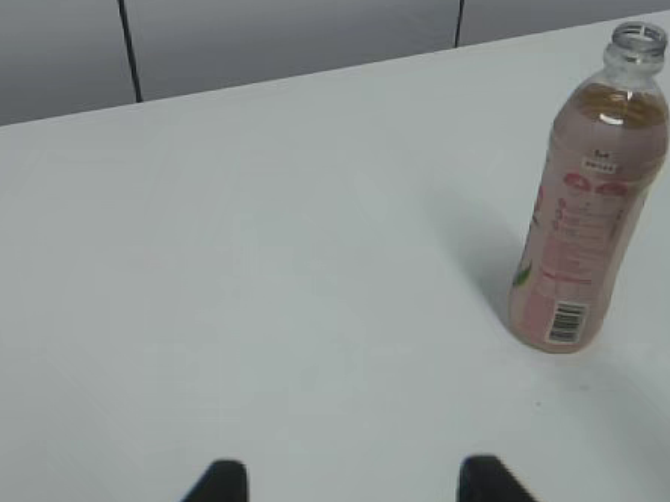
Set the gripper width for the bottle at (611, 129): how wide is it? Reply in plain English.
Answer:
Measured across, the bottle at (611, 129) comes to 0.055 m.
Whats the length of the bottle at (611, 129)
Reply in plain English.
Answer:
The longest visible dimension of the bottle at (611, 129) is 0.198 m.
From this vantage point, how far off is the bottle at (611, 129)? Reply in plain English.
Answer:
The z-distance from the camera to the bottle at (611, 129) is 0.376 m.
